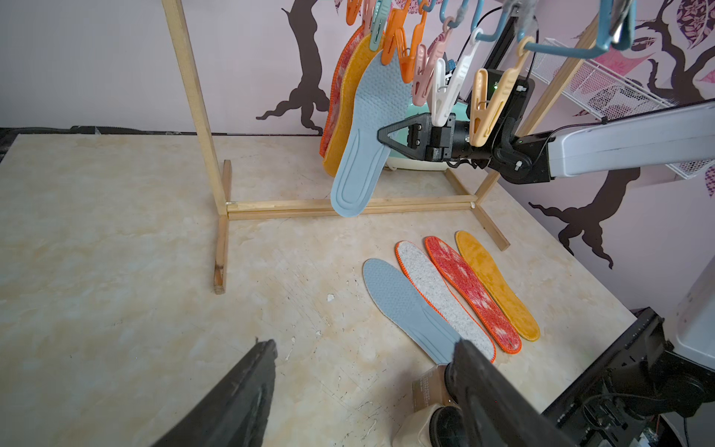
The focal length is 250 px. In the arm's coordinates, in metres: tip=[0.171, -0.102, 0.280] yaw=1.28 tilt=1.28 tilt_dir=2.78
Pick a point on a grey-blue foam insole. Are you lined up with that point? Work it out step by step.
Grey-blue foam insole: pixel (398, 300)
Where the gripper would land if lowered straight down: (302, 444)
Offset right in the image ≈ 0.135 m
Offset up in the image ≈ 0.180 m
Image right, in the arm's axes = (cos(yaw), sin(yaw)) = (cos(1.28), sin(1.28)) = (0.287, 0.958)
Image up, in the arm's axes = (-sin(yaw), cos(yaw)) = (-0.958, 0.287)
Move = offset right × image right + offset up × image up = 0.135 × (0.287, 0.958) + 0.180 × (-0.958, 0.287) = (-0.134, 0.181) m
Target = tip + move = (0.171, -0.102) + (-0.134, 0.181) = (0.037, 0.079) m
Distance to move = √((-0.134)² + 0.181²) = 0.225 m
Lined up (within 0.02 m)? 0.225 ≥ 0.02, so no
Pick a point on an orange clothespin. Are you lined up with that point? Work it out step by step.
Orange clothespin: pixel (482, 115)
Where the gripper would land if lowered straight down: (302, 444)
Offset right in the image ≈ 0.171 m
Offset up in the image ≈ 0.294 m
Image right, in the arm's axes = (cos(yaw), sin(yaw)) = (cos(1.28), sin(1.28)) = (0.287, 0.958)
Image up, in the arm's axes = (-sin(yaw), cos(yaw)) = (-0.958, 0.287)
Move = offset right × image right + offset up × image up = 0.171 × (0.287, 0.958) + 0.294 × (-0.958, 0.287) = (-0.233, 0.248) m
Target = tip + move = (0.171, -0.102) + (-0.233, 0.248) = (-0.062, 0.146) m
Distance to move = √((-0.233)² + 0.248²) = 0.340 m
Lined up (within 0.02 m)? 0.340 ≥ 0.02, so no
